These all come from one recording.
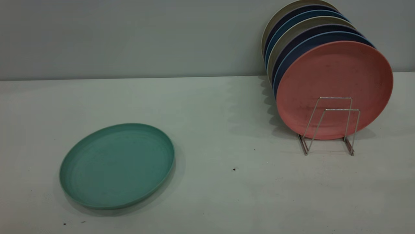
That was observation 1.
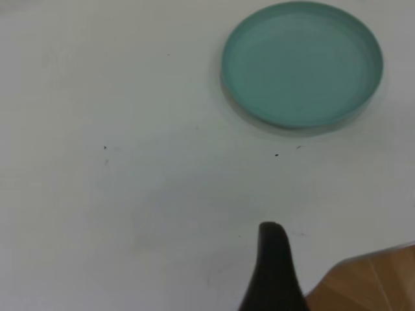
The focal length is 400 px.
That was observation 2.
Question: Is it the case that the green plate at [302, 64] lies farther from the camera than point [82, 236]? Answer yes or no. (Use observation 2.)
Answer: yes

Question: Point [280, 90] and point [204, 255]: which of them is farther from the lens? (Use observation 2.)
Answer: point [280, 90]

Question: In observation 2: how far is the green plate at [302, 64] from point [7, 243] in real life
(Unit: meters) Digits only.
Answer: 0.421

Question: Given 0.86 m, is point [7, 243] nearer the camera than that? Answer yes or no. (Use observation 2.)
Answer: yes

